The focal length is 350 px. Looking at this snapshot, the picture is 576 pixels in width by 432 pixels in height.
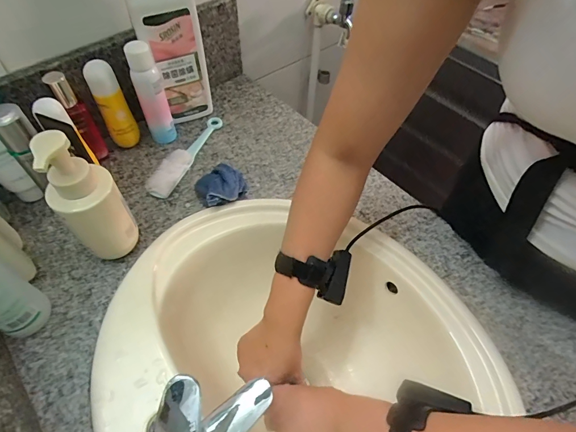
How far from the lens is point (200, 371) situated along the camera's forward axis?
0.492m

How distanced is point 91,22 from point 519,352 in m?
0.804

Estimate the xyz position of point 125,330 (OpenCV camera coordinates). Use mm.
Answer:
(-205, 144, 424)

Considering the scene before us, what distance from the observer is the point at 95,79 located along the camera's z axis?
1.688 feet

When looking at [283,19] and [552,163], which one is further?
[283,19]

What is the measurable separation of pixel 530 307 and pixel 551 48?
0.368 m

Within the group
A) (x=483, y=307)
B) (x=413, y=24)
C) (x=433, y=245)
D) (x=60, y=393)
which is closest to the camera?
(x=413, y=24)

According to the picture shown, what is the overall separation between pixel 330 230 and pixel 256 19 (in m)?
0.507

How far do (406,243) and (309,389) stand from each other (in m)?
0.257

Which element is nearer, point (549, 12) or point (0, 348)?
point (549, 12)

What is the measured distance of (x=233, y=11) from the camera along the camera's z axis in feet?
2.158

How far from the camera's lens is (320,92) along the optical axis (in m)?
0.948

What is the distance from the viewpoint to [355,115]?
348 mm

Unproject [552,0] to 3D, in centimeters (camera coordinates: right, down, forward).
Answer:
(15.4, -12.5, 21.8)

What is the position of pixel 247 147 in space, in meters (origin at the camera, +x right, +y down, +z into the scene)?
(-0.075, -0.123, 0.636)

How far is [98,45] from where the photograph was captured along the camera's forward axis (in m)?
0.533

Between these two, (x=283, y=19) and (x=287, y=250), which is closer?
(x=287, y=250)

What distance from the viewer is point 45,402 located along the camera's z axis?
0.382 metres

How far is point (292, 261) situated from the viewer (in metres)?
0.413

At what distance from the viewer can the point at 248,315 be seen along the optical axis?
541 millimetres

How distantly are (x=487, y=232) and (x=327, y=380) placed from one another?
323 mm

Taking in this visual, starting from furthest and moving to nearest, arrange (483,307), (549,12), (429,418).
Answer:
(483,307), (429,418), (549,12)

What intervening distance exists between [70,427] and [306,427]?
26.4 cm
